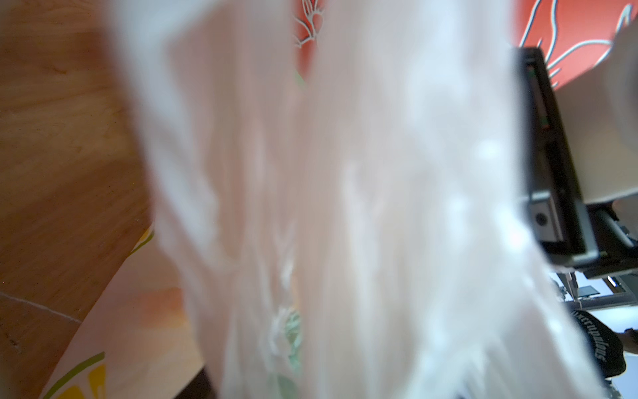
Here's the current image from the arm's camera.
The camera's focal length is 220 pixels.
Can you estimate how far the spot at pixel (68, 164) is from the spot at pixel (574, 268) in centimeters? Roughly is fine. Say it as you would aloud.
forty-one centimetres
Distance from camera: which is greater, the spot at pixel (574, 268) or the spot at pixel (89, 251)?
the spot at pixel (89, 251)
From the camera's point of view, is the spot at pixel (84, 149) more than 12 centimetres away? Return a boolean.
true
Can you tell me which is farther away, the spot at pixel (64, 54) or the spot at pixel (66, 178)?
the spot at pixel (64, 54)
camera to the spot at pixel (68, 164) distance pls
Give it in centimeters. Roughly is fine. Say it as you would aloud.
twenty-two centimetres
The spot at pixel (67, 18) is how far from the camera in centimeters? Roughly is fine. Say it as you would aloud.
twenty-eight centimetres
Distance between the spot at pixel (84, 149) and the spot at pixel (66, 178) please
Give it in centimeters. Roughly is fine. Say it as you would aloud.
four centimetres
